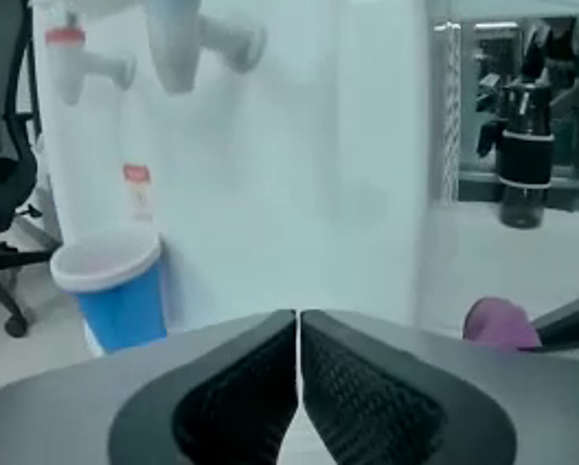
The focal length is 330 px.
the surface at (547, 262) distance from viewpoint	46.4 centimeters.
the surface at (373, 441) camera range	8.1 centimeters.
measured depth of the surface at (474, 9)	53.9 centimeters.
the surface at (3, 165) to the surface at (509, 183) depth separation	25.8 centimeters.
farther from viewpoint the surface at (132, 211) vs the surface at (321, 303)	The surface at (132, 211).
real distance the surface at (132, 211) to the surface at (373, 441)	22.6 centimeters.
